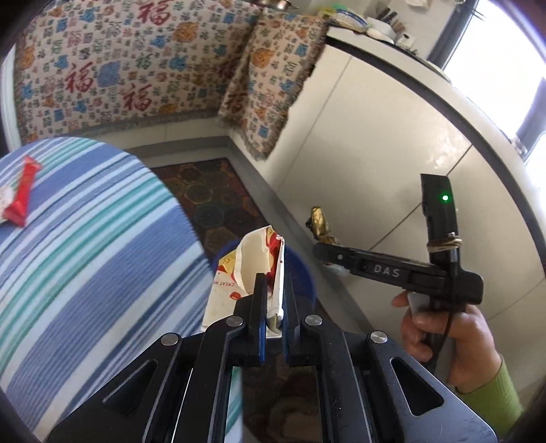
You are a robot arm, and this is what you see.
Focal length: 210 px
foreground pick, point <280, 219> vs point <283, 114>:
point <283, 114>
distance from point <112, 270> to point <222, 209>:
27.4 inches
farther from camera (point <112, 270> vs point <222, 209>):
point <222, 209>
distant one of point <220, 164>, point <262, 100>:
point <220, 164>
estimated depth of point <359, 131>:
19.9 inches
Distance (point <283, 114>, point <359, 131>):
12.1 inches
